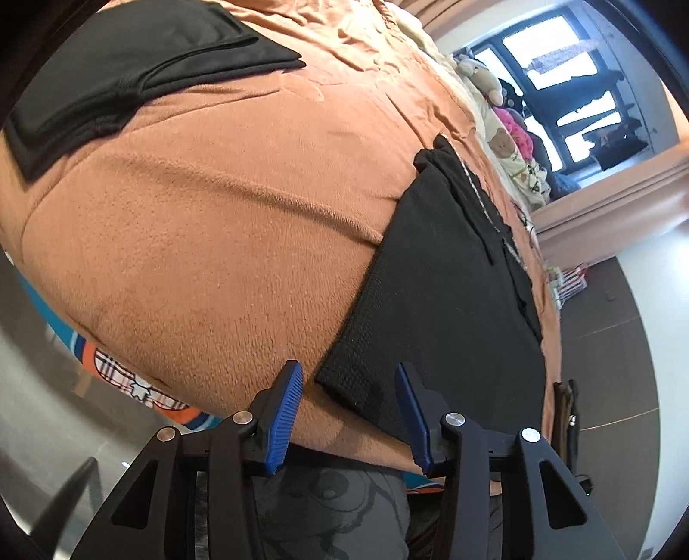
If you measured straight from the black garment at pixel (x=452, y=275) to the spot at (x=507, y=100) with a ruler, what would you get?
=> 2202 mm
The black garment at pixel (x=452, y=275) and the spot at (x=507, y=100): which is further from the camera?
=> the spot at (x=507, y=100)
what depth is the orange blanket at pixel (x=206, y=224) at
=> 107 mm
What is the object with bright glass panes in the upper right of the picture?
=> A dark-framed window
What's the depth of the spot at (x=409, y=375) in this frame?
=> 100 mm
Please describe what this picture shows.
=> The picture shows a gripper with blue-padded fingers in front of a bed with an orange cover, on which dark garments are laid out, with a window and curtains in the background.
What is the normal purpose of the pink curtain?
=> It is normally used to cover a window or opening in order to block light and provide privacy.
